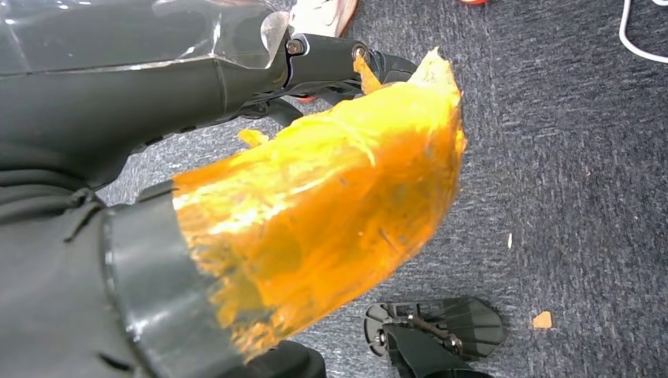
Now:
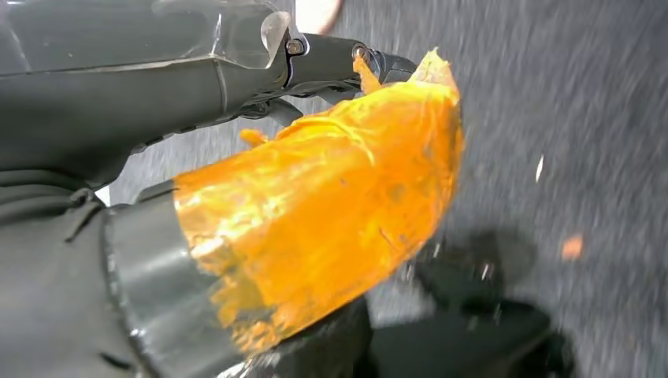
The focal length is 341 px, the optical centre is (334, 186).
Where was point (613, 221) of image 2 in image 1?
[579, 298]
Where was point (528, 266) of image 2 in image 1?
[500, 339]
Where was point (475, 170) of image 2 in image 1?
[450, 238]
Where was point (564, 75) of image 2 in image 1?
[530, 157]
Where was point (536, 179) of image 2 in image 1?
[507, 251]
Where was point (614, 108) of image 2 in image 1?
[574, 190]
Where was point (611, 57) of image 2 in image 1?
[570, 145]
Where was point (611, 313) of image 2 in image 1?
out of view
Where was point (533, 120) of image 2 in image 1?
[504, 195]
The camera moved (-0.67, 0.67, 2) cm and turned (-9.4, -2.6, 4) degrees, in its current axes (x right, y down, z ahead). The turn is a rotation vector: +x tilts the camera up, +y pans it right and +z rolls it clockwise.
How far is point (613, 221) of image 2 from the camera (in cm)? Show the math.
Same point in image 1: (579, 298)
Lens distortion: small
Corrected for the turn = (579, 298) rotated by (9.4, 2.6, -4) degrees = (599, 224)
Parallax in x = 599 − 613 = -14 px
Pixels from centre = 599 − 334 = 265 px
Depth = (focal length × move right − pixels from centre × move ahead) ÷ parallax = (341 × (-0.67) − 265 × 2) ÷ (-14) = (-228.47 − 530) ÷ (-14) = -758.47 ÷ (-14) = 54.2 cm
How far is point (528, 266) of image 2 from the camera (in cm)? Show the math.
Same point in image 1: (500, 339)
Lens distortion: small
Corrected for the turn = (500, 339) rotated by (9.4, 2.6, -4) degrees = (518, 267)
Parallax in x = 518 − 528 = -10 px
Pixels from centre = 518 − 334 = 184 px
Depth = (focal length × move right − pixels from centre × move ahead) ÷ parallax = (341 × (-0.67) − 184 × 2) ÷ (-10) = (-228.47 − 368) ÷ (-10) = -596.47 ÷ (-10) = 59.6 cm
